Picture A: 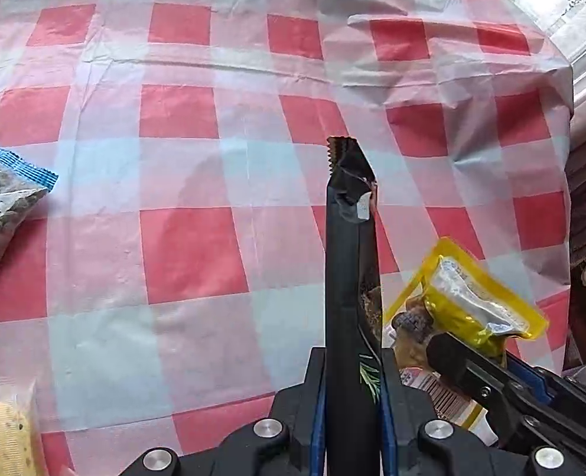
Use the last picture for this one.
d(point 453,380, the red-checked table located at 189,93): 25.1 cm
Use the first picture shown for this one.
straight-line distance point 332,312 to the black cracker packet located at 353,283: 1.0 cm
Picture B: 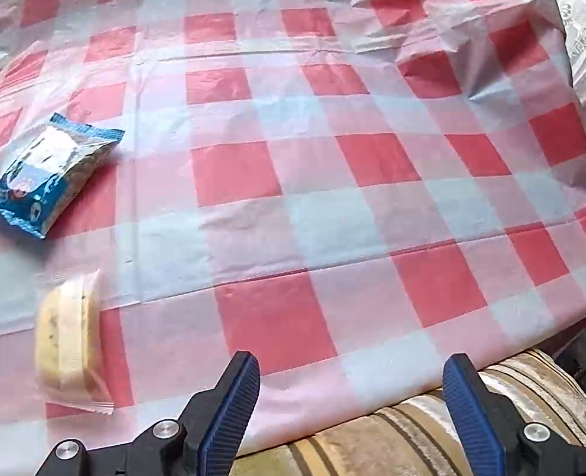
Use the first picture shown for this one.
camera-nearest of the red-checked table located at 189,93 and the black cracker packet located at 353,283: The black cracker packet
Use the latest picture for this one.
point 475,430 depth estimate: 7.1 cm
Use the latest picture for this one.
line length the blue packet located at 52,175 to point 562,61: 46.7 cm
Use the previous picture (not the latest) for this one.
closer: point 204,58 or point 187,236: Point 187,236
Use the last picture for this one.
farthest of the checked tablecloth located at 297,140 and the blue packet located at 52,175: The checked tablecloth
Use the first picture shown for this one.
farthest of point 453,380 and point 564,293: Point 564,293
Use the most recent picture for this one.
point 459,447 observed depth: 12.3 cm
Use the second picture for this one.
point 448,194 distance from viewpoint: 26.9 cm
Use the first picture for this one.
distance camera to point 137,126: 22.0 cm
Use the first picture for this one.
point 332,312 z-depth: 9.9 cm
